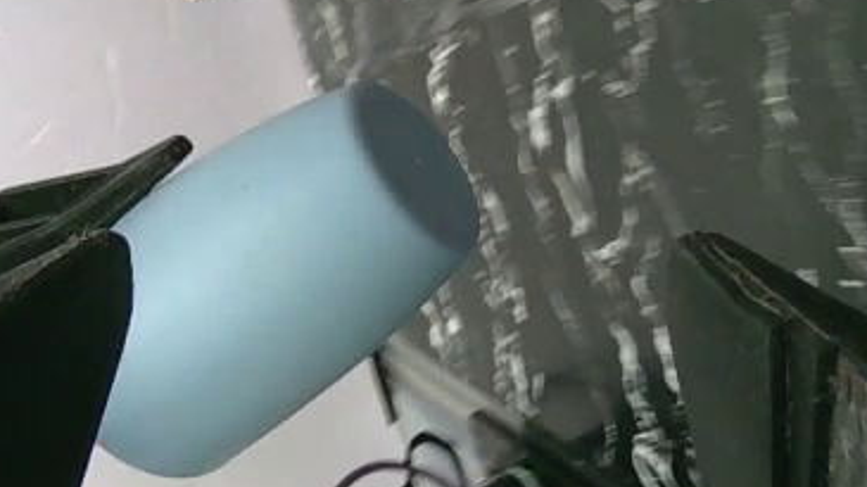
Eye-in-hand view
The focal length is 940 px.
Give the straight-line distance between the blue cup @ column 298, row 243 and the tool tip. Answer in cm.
7.6 cm
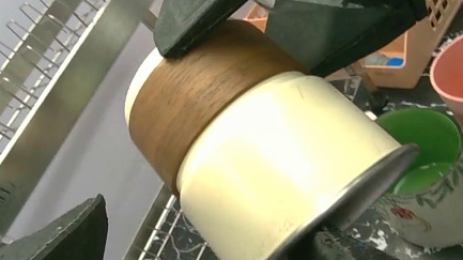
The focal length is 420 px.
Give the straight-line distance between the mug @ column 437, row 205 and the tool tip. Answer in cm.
30.6 cm
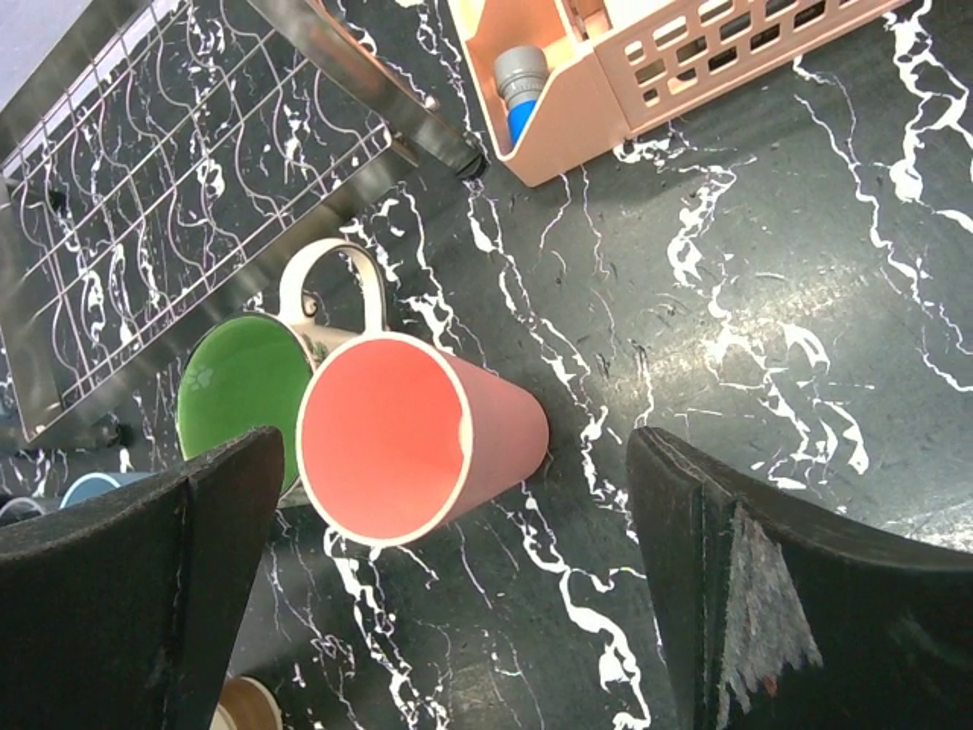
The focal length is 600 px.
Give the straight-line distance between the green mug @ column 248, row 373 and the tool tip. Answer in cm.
24.3 cm
